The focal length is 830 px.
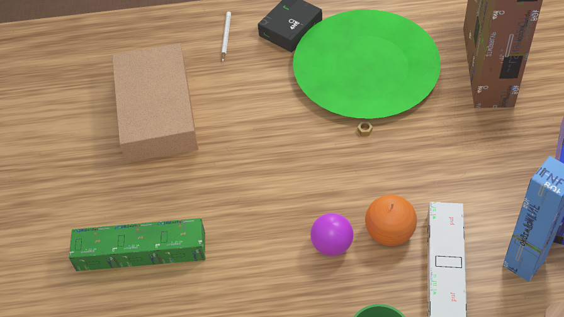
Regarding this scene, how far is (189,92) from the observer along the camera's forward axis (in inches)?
50.85

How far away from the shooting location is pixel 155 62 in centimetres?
126.9

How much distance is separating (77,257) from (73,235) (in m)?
0.034

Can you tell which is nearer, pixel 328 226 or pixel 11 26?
pixel 328 226

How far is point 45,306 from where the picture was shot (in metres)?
1.088

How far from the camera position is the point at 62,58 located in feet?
4.428

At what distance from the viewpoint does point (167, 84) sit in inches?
48.86

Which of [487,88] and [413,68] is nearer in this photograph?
[487,88]

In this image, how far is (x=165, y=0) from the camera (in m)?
2.375

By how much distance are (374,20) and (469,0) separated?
6.11 inches

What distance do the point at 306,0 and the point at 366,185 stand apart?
387 millimetres

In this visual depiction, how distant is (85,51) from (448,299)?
0.714 metres

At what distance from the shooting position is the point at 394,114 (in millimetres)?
1242

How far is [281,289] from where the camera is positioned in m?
1.082

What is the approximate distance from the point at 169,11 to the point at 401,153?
18.86 inches

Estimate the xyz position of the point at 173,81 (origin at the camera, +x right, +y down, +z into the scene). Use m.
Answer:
(-0.163, -0.116, 1.244)

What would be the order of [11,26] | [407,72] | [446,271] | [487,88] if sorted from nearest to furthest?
[446,271]
[487,88]
[407,72]
[11,26]

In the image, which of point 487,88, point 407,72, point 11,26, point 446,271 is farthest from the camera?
point 11,26

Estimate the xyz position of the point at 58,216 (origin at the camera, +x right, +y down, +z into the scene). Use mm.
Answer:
(-316, 81, 1170)

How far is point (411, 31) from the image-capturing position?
1.322 metres

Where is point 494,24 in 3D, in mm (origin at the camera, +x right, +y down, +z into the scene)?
(281, -178, 1098)

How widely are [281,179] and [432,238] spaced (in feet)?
0.777
